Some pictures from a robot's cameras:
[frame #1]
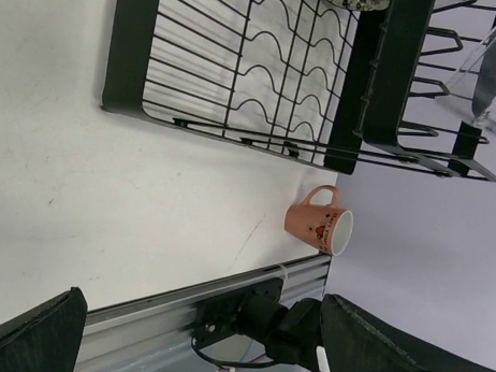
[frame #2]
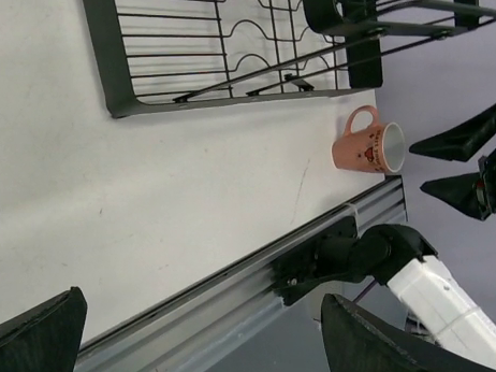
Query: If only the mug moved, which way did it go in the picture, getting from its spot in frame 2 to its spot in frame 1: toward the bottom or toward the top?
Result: toward the bottom
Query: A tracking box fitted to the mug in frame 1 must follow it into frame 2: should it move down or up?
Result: up
